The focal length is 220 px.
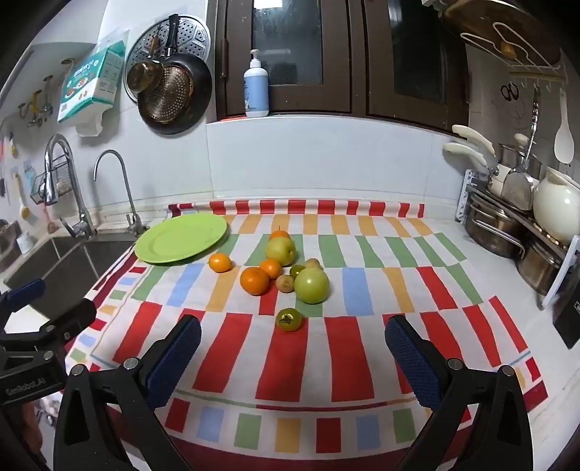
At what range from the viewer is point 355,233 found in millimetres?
473

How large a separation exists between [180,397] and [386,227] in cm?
51.3

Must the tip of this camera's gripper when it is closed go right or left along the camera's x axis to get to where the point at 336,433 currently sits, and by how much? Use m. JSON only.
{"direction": "right", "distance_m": 0.038}

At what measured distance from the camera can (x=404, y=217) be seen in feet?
1.797

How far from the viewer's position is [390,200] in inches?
21.39

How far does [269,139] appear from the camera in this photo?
0.486 metres

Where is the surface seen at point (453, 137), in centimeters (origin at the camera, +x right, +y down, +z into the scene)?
(44.4, -31.0, 44.4)

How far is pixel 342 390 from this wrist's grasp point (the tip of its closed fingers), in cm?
13.0

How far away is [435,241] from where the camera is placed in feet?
1.395

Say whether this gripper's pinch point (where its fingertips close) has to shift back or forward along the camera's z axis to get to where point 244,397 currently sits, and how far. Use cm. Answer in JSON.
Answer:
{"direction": "forward", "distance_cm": 5.4}

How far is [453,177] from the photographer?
499 millimetres

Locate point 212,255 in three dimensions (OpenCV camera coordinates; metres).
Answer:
(-0.134, 0.011, 0.356)

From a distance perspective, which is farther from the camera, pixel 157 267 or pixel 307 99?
pixel 307 99

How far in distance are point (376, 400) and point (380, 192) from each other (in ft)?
1.636

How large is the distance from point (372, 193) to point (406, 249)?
20.0cm

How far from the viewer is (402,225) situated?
0.503m

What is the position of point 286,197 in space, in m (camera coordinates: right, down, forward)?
(-0.018, -0.130, 0.551)

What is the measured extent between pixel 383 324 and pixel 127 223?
0.741 meters

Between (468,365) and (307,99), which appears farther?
(307,99)

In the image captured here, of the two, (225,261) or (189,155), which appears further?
(189,155)

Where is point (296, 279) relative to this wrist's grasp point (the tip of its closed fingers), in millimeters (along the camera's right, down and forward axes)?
(3, 4, 170)

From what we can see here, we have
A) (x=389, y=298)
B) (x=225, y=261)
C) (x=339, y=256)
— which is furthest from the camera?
(x=339, y=256)

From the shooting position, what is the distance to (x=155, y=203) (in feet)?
1.874

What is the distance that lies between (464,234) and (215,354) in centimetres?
63.4

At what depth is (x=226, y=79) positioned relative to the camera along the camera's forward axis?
1.483 feet

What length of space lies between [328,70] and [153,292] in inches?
25.10

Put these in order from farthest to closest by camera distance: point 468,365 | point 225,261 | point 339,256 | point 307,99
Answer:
point 307,99 > point 339,256 > point 225,261 > point 468,365
